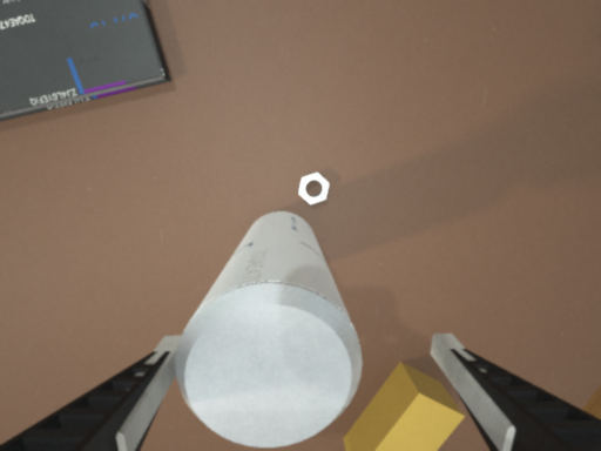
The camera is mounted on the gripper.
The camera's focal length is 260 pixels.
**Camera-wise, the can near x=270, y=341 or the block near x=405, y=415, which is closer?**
The can

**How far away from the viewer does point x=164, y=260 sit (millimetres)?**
200 millimetres

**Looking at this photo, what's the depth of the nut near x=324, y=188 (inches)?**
7.3 inches

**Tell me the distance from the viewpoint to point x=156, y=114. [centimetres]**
17.9 centimetres

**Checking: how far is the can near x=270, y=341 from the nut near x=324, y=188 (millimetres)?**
131 millimetres

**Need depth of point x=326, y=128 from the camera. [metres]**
0.186 metres

